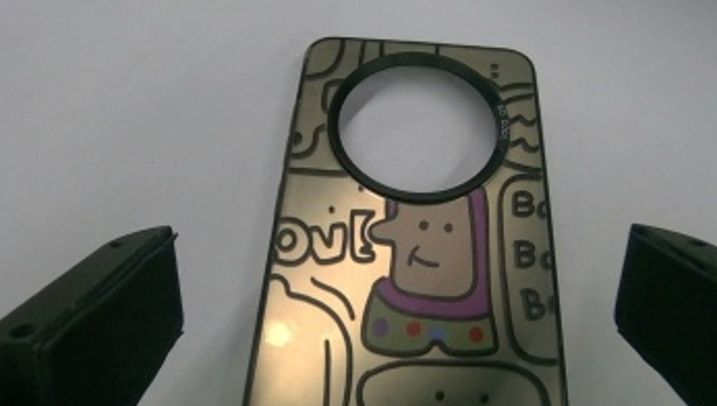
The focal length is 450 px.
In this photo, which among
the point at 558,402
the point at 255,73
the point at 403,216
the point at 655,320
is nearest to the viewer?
the point at 655,320

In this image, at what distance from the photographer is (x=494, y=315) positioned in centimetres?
11.7

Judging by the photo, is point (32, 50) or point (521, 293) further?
point (32, 50)

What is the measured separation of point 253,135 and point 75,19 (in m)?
0.094

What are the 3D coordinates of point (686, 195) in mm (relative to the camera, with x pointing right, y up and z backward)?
(104, 2, -144)

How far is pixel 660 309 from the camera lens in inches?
3.19

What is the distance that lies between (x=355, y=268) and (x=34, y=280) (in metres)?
0.097

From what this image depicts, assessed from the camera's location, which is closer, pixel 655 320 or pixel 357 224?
pixel 655 320

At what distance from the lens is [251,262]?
0.440 feet

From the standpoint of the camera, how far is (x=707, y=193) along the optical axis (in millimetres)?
144

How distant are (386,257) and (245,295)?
43mm

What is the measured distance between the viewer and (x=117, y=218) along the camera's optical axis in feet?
0.458

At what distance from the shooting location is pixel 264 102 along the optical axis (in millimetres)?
159

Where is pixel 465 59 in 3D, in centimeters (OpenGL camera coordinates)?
(3.6, 4.9, -15.5)

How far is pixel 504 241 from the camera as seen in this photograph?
0.126 m

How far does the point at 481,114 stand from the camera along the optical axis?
0.157 m

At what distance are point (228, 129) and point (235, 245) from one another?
43 mm

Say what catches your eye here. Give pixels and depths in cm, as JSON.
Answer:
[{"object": "case", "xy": [409, 276], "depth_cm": 12.1}]
